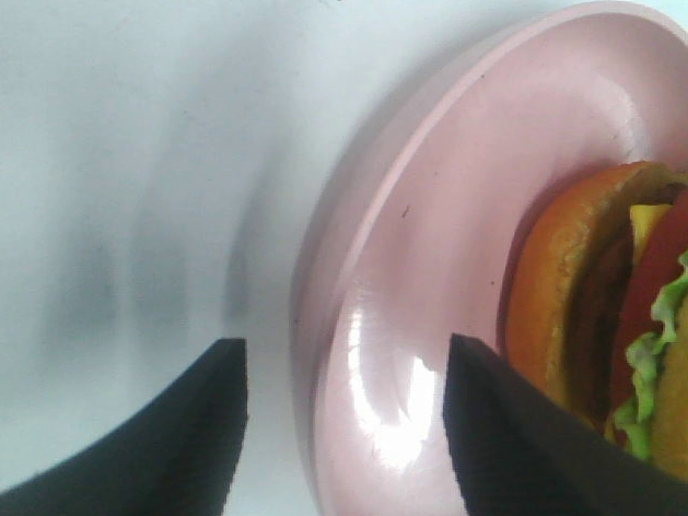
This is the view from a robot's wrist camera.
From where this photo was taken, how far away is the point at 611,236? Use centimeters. The depth is 17.3 cm.
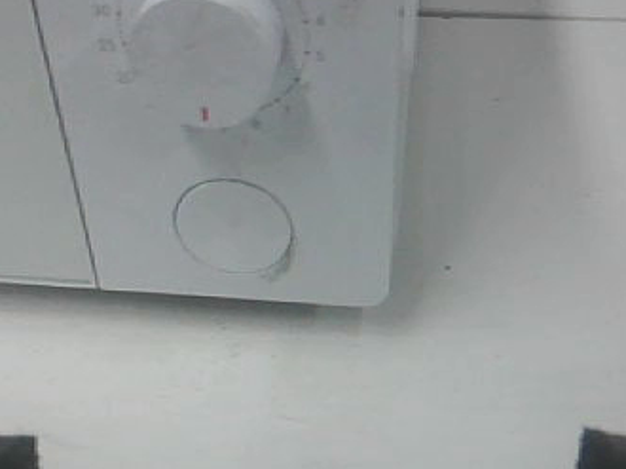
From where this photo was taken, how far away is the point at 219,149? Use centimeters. The depth is 26.4 cm.
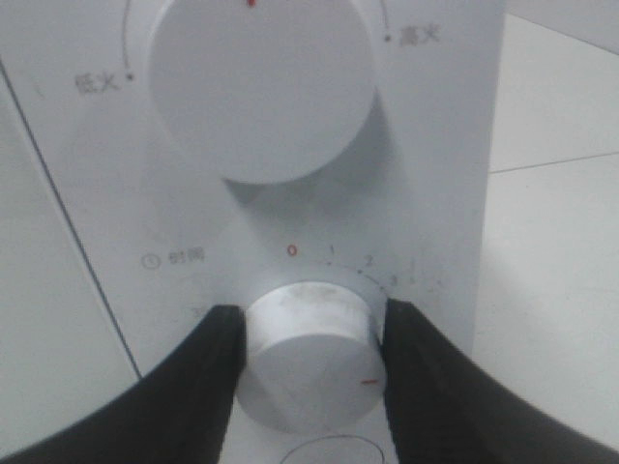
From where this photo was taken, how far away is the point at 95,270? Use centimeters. The depth is 11.4 cm.
